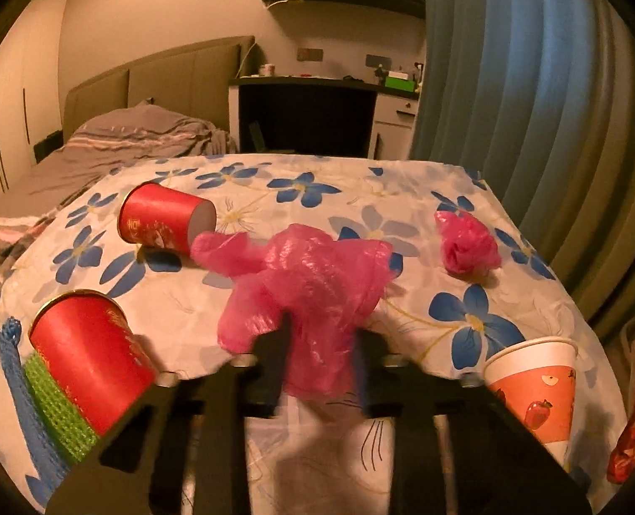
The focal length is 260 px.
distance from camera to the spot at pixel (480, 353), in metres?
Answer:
The camera is 0.162 m from the spot at pixel (480, 353).
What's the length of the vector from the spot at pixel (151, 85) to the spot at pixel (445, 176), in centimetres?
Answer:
It comes to 182.1 cm.
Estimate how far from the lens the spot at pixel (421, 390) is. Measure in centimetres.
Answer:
The depth is 6.3 cm.
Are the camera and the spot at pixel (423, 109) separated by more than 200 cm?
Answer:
no
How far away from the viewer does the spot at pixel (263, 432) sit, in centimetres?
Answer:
About 11.7 cm from the camera.
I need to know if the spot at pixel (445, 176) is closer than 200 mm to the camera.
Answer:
no
